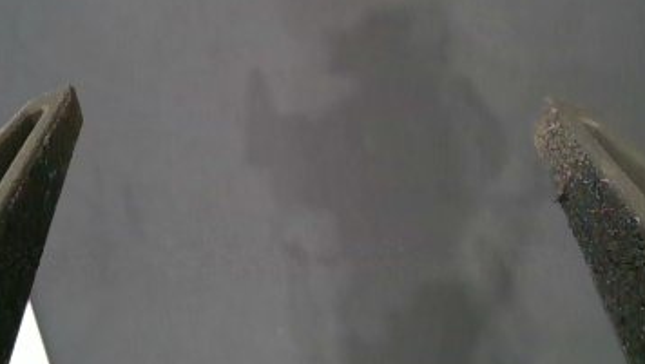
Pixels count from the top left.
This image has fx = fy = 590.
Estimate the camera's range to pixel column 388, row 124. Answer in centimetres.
31.5 centimetres

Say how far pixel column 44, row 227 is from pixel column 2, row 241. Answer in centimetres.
1.8 centimetres

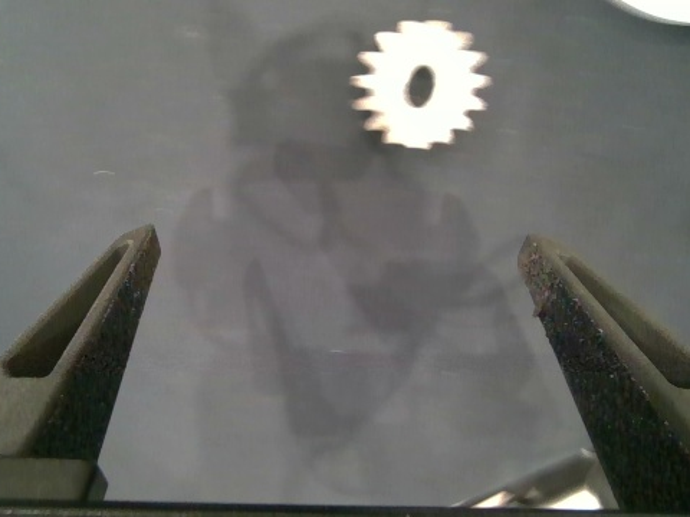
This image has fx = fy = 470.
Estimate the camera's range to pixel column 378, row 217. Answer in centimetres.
20.6 centimetres

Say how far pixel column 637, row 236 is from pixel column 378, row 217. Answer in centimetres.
11.8 centimetres

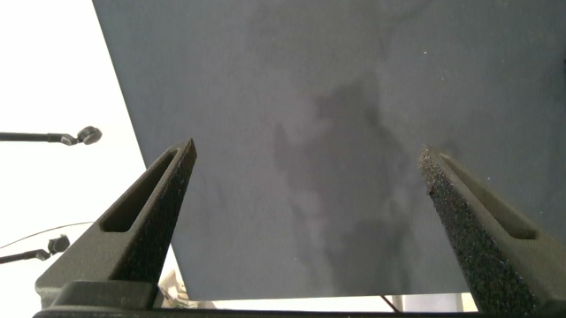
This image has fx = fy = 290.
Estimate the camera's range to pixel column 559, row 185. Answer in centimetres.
26.0 centimetres

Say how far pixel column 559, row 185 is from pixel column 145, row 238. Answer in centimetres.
34.3 centimetres

